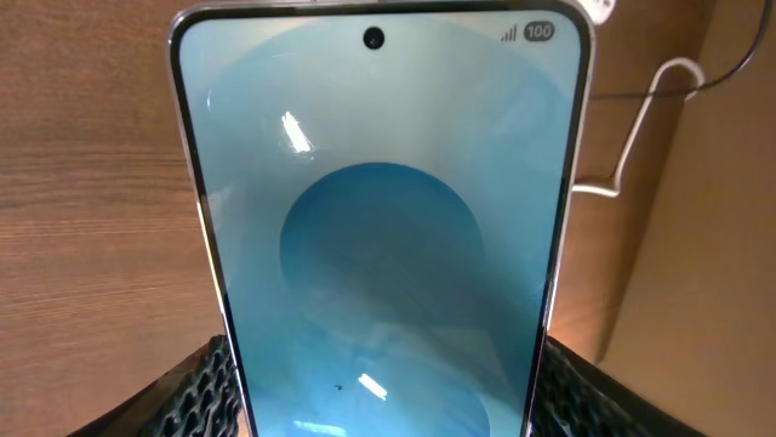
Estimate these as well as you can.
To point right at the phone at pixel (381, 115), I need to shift zero centimetres left and six centimetres up.
